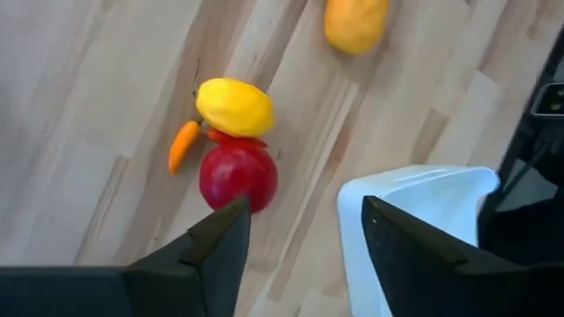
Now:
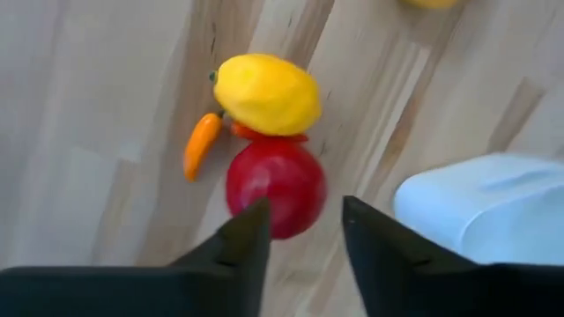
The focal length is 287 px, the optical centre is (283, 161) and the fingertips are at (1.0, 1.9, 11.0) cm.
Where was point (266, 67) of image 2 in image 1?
[234, 86]
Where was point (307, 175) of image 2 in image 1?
[263, 166]
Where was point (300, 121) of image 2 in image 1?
[258, 126]
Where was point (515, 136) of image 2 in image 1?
[430, 153]
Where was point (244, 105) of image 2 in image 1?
[217, 112]
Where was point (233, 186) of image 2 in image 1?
[205, 172]
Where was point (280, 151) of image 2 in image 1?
[243, 148]
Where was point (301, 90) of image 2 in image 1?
[259, 103]
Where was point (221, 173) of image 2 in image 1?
[197, 169]
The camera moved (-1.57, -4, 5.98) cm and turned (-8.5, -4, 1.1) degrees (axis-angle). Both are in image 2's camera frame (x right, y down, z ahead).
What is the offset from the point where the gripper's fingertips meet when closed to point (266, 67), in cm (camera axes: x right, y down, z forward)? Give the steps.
In image 1: (234, 86)
Lens distortion: small
Without the rotation = (234, 86) rotated by (8.5, 4, -1.1) degrees = (251, 40)
Shift in y = 40 - 67 = -27 px
Pixels from centre = 40 - 161 = -121 px
Depth = (focal length * move down - pixels from centre * move ahead) / shift = (287 * (-4) - (-121) * 5.98) / (-27) = (-1148 - (-723.58)) / (-27) = -424.42 / (-27) = 15.7 cm
Right of the camera = (x - centre x) * depth / focal length = (266 - 283) * 15.7 / 287 = -0.9 cm
Down from the camera = (y - centre y) * depth / focal length = (67 - 161) * 15.7 / 287 = -5.1 cm
From the fingertips = (right, down, depth) - fingertips = (-0.9, -5.1, 15.7) - (1.0, 1.9, 11.0) = (-1.9, -7.0, 4.7) cm
Would closing now pinch that exact spot? no
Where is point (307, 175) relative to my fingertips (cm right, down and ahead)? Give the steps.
In image 1: (263, 166)
Lens distortion: small
Without the rotation = (263, 166) rotated by (8.5, 4, -1.1) degrees = (283, 123)
Shift in y = 123 - 175 = -52 px
Pixels from centre = 123 - 161 = -38 px
Depth = (focal length * move down - pixels from centre * move ahead) / shift = (287 * (-4) - (-38) * 5.98) / (-52) = (-1148 - (-227.24)) / (-52) = -920.76 / (-52) = 17.7 cm
Right of the camera = (x - centre x) * depth / focal length = (307 - 283) * 17.7 / 287 = 1.5 cm
Down from the camera = (y - centre y) * depth / focal length = (175 - 161) * 17.7 / 287 = 0.9 cm
From the fingertips = (right, down, depth) - fingertips = (1.5, 0.9, 17.7) - (1.0, 1.9, 11.0) = (0.5, -1.0, 6.7) cm
Would closing now pinch that exact spot? no
